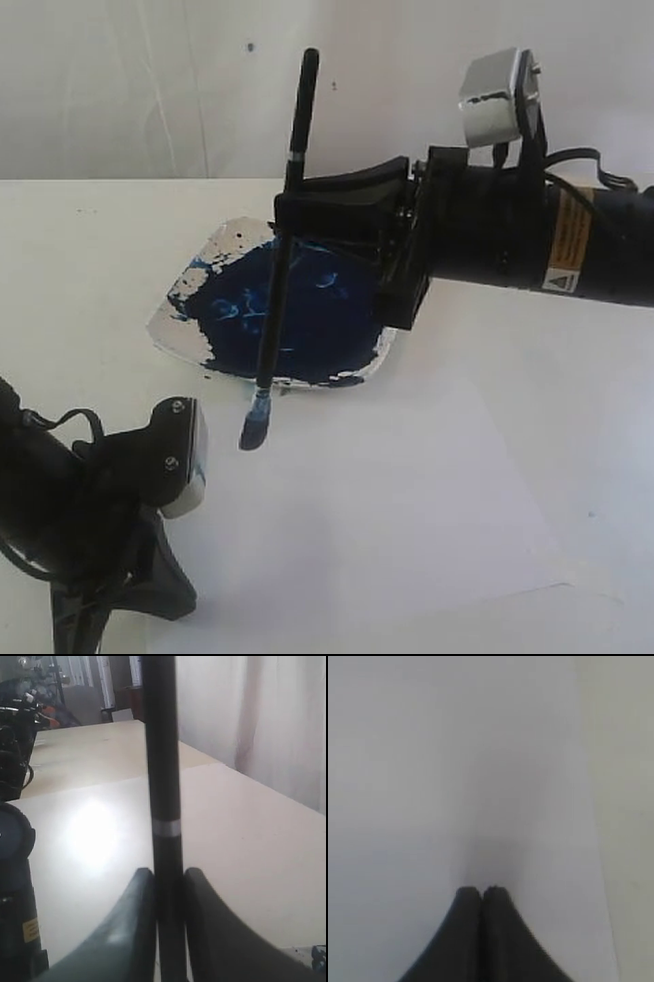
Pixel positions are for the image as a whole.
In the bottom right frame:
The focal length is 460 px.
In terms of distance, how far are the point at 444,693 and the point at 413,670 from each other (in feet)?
0.038

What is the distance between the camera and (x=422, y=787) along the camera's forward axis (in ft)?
0.432

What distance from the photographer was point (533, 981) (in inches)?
3.01

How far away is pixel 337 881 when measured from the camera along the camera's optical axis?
126mm

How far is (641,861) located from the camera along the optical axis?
0.138 metres

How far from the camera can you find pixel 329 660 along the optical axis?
13.2 centimetres

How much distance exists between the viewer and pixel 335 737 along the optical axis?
0.131 meters

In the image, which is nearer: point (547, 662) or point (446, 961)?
point (446, 961)

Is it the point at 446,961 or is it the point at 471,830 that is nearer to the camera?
the point at 446,961

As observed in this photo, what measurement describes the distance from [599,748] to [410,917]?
0.075 metres

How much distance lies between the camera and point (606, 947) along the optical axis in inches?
5.19

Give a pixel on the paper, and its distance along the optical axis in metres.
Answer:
[366,765], 0.131 metres

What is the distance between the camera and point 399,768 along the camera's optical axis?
0.432 feet

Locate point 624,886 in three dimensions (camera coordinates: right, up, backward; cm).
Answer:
(3.9, -2.0, -13.6)

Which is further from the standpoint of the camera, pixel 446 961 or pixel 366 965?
pixel 366 965

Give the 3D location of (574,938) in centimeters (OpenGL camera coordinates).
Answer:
(2.3, -3.3, -13.1)

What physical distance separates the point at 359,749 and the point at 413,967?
7.3 centimetres
